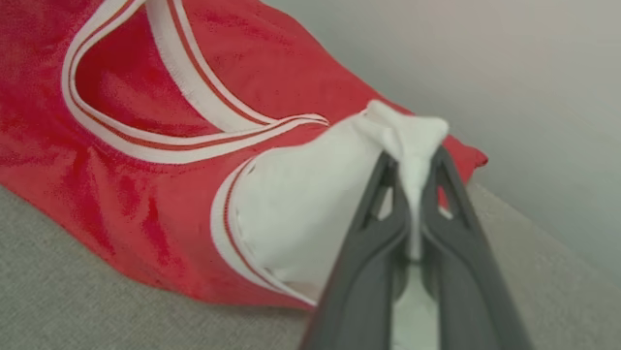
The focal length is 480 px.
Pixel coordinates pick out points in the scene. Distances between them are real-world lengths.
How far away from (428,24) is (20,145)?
0.336 meters

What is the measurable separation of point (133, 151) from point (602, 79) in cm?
35.6

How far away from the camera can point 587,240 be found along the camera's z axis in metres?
0.467

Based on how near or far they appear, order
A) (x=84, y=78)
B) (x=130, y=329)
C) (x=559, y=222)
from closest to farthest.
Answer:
(x=130, y=329)
(x=84, y=78)
(x=559, y=222)

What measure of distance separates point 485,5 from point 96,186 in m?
0.328

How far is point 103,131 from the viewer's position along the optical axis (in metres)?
0.288

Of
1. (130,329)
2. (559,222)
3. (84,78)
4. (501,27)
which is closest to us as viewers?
(130,329)

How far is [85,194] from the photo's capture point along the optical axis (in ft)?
0.882

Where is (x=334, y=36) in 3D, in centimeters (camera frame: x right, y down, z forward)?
(2.7, -15.8, 53.4)

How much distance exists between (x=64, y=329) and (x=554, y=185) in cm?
42.2

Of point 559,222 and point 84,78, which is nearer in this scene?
point 84,78

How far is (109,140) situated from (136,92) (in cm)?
3.4

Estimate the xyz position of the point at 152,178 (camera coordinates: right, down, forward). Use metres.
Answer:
(-0.082, 0.001, 0.272)

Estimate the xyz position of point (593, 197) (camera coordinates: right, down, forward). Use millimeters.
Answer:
(281, 25, 432)

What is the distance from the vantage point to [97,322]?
238 mm

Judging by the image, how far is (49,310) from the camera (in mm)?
239

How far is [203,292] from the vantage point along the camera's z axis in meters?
0.242

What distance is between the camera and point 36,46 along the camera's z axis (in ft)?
0.977

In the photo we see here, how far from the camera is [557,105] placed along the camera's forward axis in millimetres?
400

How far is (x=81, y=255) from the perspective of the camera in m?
0.254

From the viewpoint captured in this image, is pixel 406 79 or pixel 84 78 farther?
pixel 406 79

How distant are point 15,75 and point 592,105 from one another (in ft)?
1.375

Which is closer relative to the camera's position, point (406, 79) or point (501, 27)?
point (501, 27)
